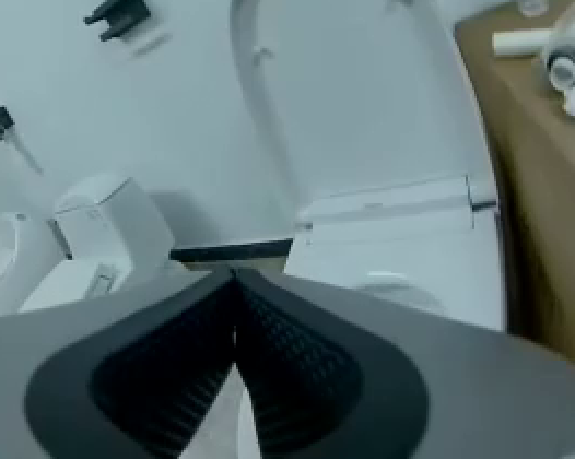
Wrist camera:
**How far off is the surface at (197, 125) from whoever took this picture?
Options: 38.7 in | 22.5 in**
38.7 in

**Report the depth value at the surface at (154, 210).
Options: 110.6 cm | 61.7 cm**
110.6 cm

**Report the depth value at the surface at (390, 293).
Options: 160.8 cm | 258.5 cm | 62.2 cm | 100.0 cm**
62.2 cm

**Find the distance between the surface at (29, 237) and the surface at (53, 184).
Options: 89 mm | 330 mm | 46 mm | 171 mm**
330 mm

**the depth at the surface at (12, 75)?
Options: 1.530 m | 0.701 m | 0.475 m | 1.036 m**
1.036 m

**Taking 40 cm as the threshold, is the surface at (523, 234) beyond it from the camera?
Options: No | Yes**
Yes

